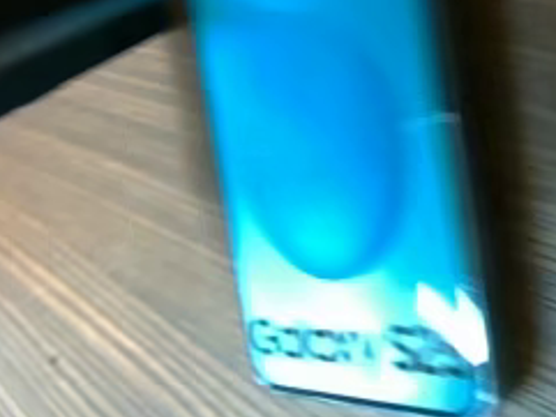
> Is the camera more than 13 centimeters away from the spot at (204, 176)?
Yep
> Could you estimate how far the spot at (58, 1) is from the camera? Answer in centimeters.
Somewhere near 7.4 centimeters.
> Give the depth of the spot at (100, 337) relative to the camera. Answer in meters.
I'd estimate 0.254 meters.
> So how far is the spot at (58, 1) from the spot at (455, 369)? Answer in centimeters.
~8.5 centimeters
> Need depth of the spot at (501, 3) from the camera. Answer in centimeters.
Looks like 11.6 centimeters.
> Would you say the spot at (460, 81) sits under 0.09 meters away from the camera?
Nope
